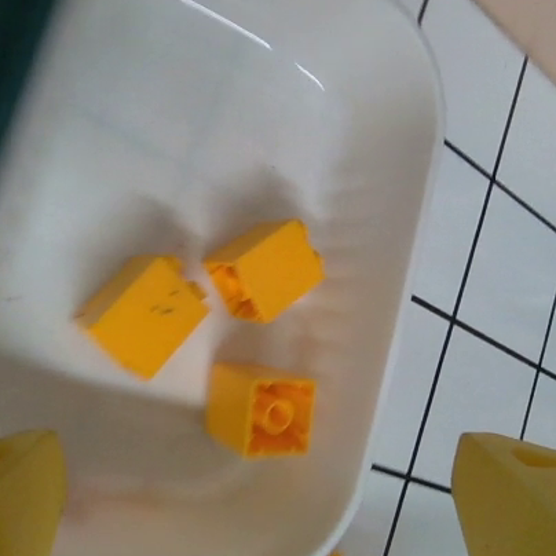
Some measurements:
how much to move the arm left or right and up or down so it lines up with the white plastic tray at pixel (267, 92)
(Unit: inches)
0.2in to the right, 1.1in up

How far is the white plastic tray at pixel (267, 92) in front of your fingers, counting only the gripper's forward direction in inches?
8.2in

